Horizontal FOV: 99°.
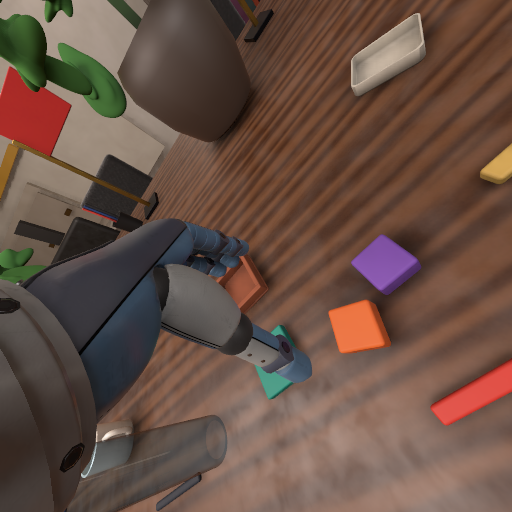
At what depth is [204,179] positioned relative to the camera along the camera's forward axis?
2.327 ft

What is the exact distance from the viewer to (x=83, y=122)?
2597 millimetres

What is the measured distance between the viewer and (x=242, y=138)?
622mm

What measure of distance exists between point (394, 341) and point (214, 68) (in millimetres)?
670

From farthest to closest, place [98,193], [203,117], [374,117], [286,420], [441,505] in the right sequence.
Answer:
[98,193]
[203,117]
[374,117]
[286,420]
[441,505]

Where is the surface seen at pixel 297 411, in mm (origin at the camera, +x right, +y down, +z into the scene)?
(55, 205, 286)

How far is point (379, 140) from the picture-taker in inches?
12.96

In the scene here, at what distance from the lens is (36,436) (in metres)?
0.032

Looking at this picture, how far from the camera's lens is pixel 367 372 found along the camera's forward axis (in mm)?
248

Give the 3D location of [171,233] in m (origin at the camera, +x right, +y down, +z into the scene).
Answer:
(-0.038, -0.010, 0.099)

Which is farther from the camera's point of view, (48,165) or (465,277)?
(48,165)

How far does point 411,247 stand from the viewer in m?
0.257

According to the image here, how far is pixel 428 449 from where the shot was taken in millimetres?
199

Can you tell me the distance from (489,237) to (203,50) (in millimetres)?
641

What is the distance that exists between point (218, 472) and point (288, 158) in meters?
0.570

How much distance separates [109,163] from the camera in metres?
1.605

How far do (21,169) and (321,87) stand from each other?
3774 millimetres

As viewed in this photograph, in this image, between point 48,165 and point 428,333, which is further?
point 48,165

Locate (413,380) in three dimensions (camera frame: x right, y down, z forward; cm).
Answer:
(16.0, 12.6, 22.0)

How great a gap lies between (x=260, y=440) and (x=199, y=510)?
0.552 feet

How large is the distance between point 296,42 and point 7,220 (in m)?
4.157

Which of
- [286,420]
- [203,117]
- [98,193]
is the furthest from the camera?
[98,193]

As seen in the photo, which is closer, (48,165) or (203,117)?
(203,117)
